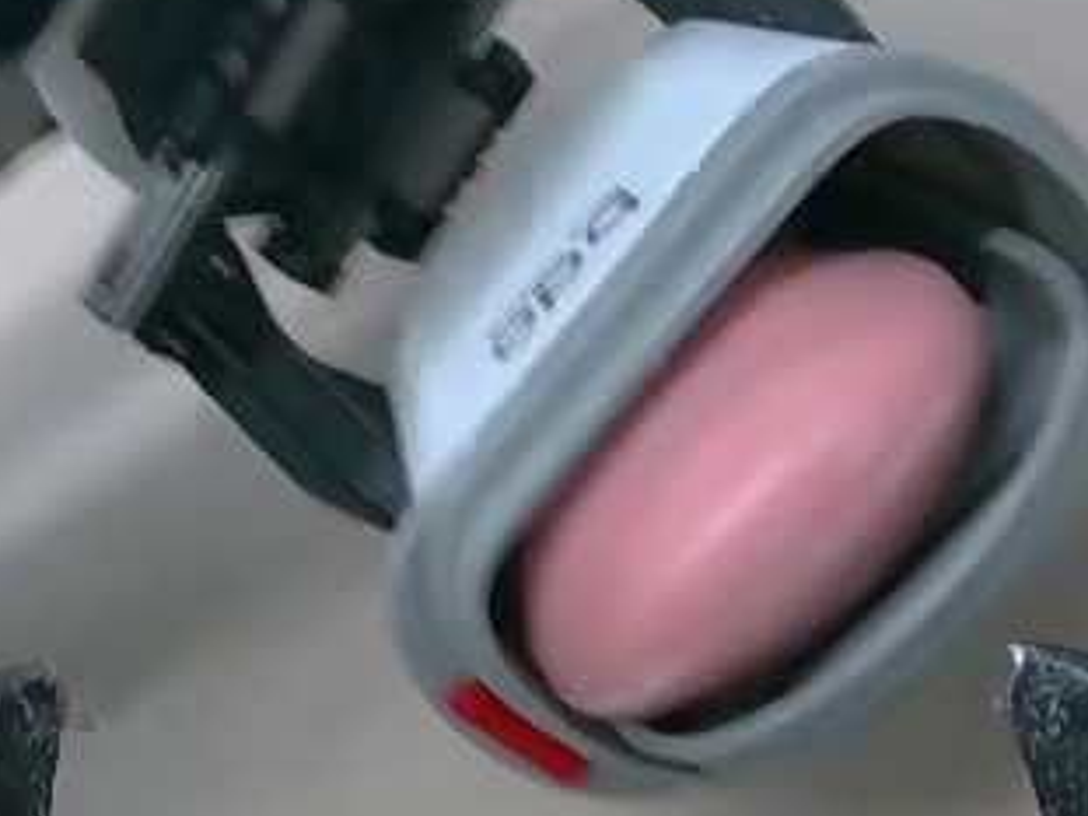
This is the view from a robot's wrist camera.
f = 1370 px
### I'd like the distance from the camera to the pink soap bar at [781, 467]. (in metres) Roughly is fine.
Around 0.11m.

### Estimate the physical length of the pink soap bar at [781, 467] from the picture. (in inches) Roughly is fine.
Approximately 2in.

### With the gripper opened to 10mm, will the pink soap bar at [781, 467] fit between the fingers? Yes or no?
no

